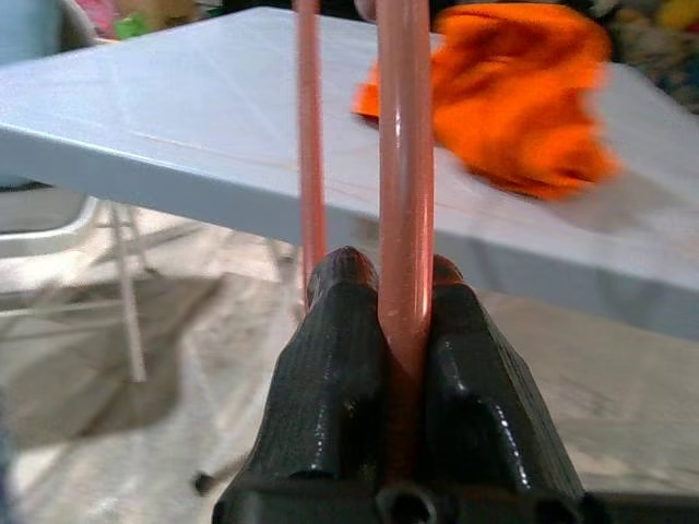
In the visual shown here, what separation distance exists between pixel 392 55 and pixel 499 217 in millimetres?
230

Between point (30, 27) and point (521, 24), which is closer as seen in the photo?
point (521, 24)

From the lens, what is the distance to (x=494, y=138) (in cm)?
32.1

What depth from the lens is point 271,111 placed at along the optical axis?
1.256 feet

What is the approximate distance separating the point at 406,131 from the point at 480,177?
275 millimetres

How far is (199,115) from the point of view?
1.177ft

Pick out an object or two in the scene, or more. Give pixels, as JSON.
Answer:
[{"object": "pink plastic hanger", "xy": [402, 131]}]

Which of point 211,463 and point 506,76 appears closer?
point 506,76

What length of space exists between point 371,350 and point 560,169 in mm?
304

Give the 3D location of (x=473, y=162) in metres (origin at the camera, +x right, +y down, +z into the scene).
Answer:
(0.094, -0.073, 0.336)

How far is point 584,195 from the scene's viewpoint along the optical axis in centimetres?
32.5

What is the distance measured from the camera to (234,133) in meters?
0.336

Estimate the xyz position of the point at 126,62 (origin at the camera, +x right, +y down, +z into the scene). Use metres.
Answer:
(-0.231, -0.202, 0.456)

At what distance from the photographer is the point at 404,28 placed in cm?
6.7

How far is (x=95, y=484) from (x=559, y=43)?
0.984 m

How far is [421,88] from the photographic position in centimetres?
6.8

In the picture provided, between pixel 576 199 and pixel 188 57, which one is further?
pixel 188 57

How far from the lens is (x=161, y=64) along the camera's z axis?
1.521 feet
